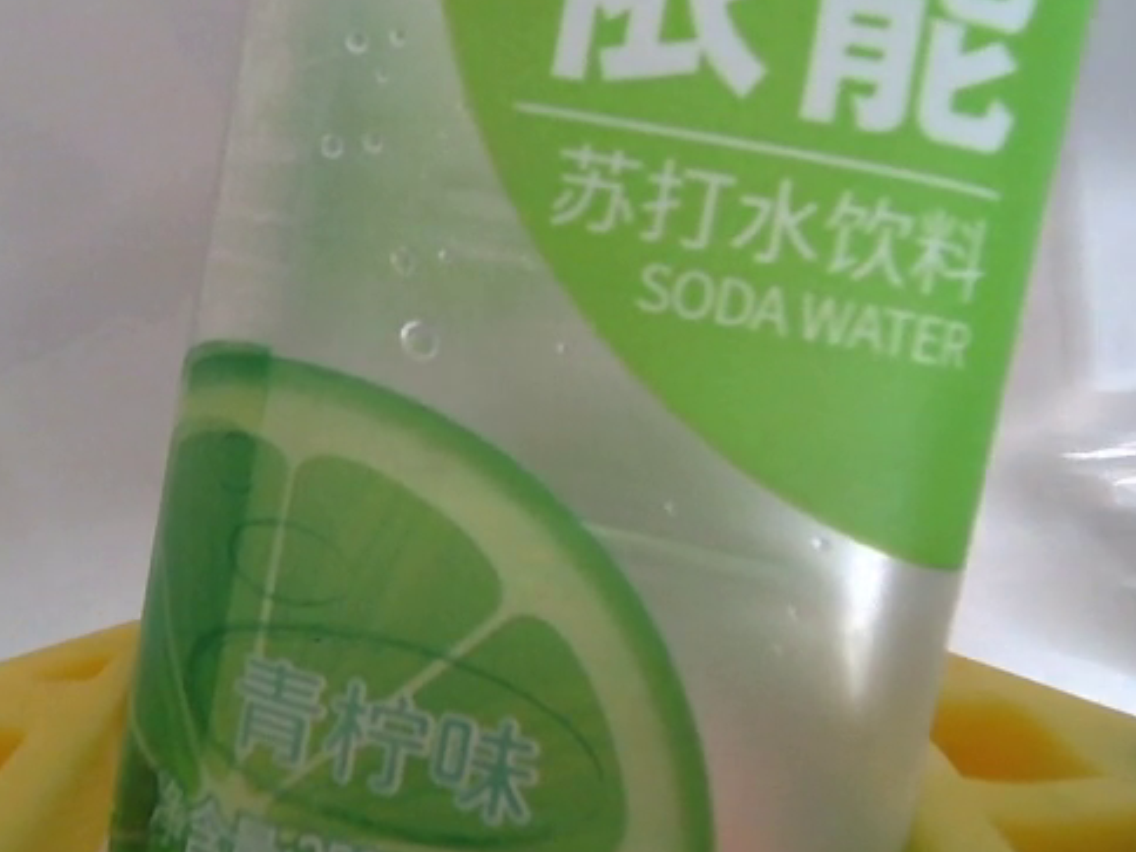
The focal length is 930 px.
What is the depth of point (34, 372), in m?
0.142
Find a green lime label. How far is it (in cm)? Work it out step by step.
Position in the image: (766, 15)
Edges: (460, 70), (1043, 206)
Apparent size = √((1043 − 460)² + (206 − 70)²) = 599 px
Physical size ≈ 3.5 cm
Distance = focal length × physical size ÷ apparent size = 930 × 3.5 ÷ 599 = 5.4 cm
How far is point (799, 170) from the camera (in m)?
0.052
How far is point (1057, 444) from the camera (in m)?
0.148
